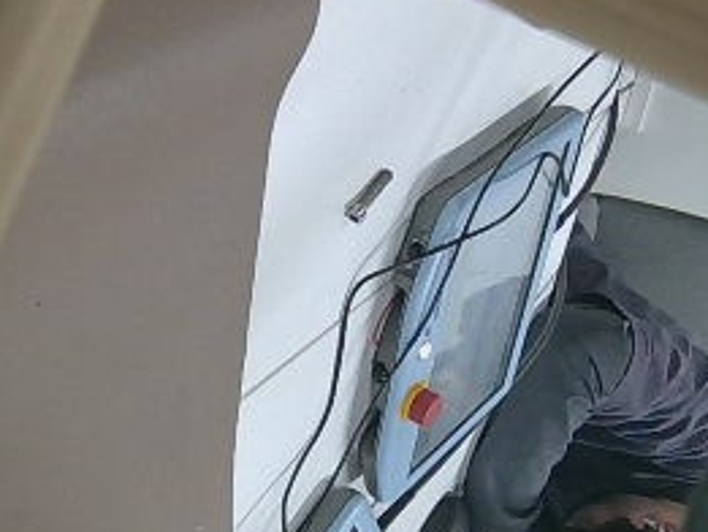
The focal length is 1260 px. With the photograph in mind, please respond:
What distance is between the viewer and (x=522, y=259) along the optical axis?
1032mm

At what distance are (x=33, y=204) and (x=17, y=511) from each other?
0.389 feet

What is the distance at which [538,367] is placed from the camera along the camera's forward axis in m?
1.253

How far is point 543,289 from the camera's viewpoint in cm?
121.6

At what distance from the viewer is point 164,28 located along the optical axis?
1.199ft

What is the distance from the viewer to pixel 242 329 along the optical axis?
49.1cm

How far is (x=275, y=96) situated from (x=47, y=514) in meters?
0.163

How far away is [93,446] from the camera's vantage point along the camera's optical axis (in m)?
0.437

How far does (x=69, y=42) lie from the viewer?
0.118m

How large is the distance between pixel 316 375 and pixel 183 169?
467mm

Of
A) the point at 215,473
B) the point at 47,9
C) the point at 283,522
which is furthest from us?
the point at 283,522

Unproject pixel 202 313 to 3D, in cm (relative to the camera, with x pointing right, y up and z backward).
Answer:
(-5.5, -1.7, -45.8)

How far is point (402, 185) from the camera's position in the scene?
83.5cm

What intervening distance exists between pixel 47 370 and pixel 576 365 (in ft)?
3.017

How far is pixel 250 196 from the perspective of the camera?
45.1cm

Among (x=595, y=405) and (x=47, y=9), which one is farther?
(x=595, y=405)

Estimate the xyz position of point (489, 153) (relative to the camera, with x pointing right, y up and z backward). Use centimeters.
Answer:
(9.9, 8.1, -92.4)

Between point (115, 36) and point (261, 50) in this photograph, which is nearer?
point (115, 36)

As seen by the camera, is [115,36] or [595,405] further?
[595,405]

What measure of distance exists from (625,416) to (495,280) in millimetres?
425

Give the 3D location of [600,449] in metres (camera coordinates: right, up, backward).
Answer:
(0.284, -0.211, -1.435)

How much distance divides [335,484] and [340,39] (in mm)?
428

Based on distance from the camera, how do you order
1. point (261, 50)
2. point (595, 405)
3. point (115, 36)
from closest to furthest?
point (115, 36), point (261, 50), point (595, 405)
